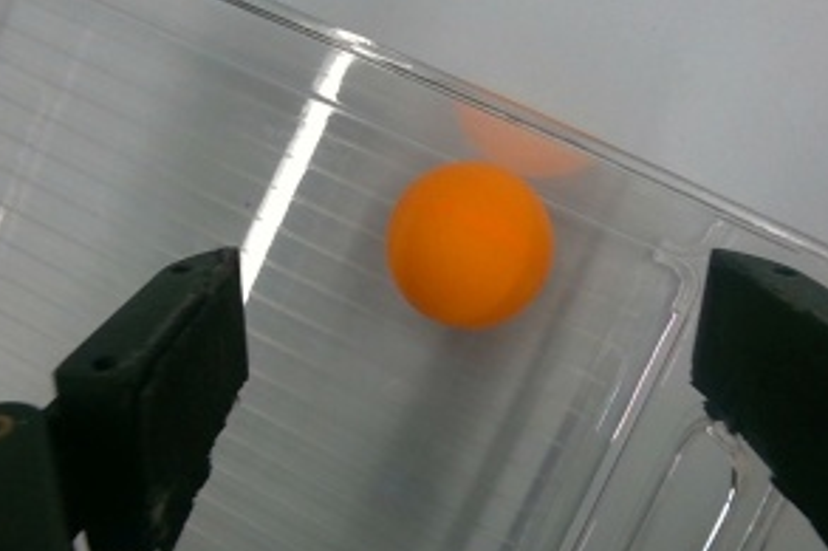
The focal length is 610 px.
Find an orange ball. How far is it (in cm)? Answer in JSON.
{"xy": [470, 244], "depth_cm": 13.2}
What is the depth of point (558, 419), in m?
0.17
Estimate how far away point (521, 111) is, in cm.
17.0
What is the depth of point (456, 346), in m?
0.17
